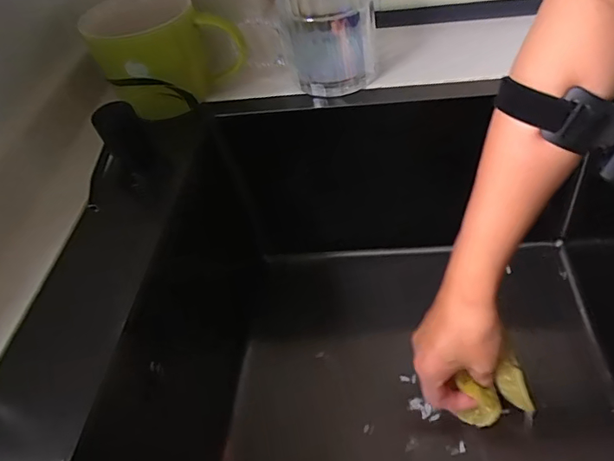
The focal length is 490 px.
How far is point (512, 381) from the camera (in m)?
0.412
